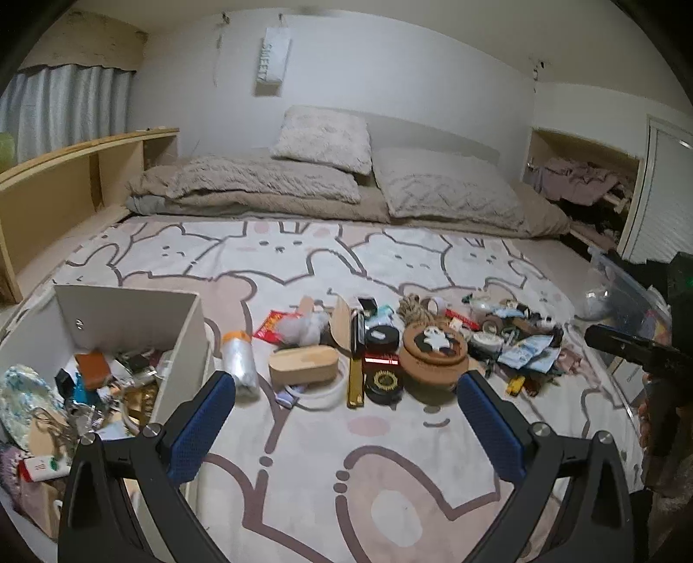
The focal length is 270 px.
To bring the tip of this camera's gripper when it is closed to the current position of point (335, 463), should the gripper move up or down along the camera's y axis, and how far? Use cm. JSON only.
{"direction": "down", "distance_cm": 13.4}

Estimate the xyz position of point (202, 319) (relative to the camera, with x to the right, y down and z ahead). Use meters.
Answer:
(-0.156, 0.026, 0.264)

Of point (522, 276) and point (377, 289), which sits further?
point (522, 276)

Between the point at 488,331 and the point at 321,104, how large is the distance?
1.155 metres

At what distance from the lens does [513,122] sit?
107.3 cm

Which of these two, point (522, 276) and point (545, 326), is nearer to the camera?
point (545, 326)

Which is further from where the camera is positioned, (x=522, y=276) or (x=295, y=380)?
(x=522, y=276)

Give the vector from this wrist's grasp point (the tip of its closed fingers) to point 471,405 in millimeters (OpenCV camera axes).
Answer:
(51, 9, -40)

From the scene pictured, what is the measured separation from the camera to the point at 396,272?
58.9 centimetres

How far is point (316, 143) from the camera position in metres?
0.870

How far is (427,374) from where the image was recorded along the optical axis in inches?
11.96

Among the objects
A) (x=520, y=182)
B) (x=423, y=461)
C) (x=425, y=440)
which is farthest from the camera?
(x=520, y=182)

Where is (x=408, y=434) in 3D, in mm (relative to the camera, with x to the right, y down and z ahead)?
(73, 156, 266)

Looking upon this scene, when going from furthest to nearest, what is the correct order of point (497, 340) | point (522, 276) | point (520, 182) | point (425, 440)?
1. point (520, 182)
2. point (522, 276)
3. point (497, 340)
4. point (425, 440)

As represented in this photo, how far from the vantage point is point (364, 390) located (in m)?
0.316

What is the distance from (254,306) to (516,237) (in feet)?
3.477

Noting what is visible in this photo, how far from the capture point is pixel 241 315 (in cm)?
41.9

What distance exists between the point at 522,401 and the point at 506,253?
0.631 meters

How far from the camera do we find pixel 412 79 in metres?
0.933

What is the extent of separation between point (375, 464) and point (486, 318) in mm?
324

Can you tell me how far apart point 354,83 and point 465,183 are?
0.688m

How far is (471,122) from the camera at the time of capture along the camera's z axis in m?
1.080

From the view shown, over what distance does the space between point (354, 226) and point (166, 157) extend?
1.042 m

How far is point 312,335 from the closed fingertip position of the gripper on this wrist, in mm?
216

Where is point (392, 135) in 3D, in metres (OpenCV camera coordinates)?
(0.238, -0.784, 1.110)

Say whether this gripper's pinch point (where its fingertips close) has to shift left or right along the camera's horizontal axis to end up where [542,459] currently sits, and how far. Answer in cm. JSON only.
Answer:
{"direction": "right", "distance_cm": 5.6}

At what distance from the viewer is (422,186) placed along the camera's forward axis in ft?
2.922
